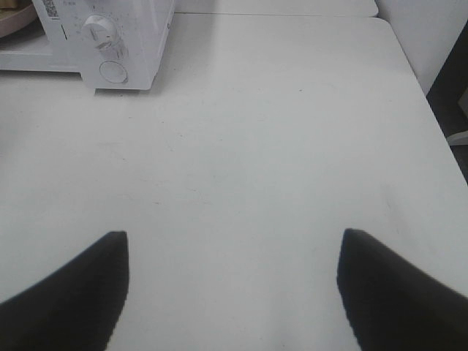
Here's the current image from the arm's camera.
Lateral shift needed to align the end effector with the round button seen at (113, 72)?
Left 15.4cm

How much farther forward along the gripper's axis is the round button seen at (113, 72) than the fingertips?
41.1cm

